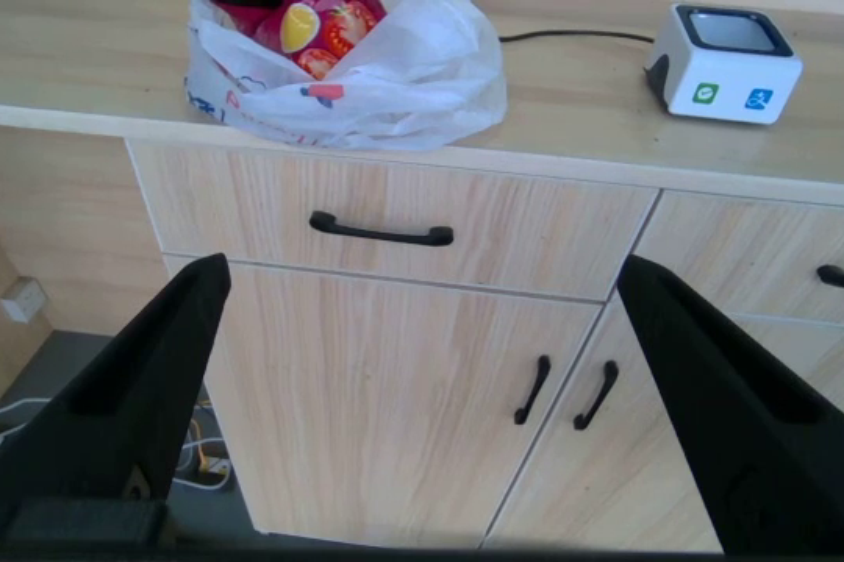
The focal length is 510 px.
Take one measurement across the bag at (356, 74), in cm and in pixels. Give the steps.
True size ≈ 24.8 cm
Endpoints: (188, 74), (502, 74)
Apparent size = 502 − 188 = 314 px
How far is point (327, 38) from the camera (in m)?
0.386
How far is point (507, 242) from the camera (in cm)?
46.7
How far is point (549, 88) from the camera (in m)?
0.497
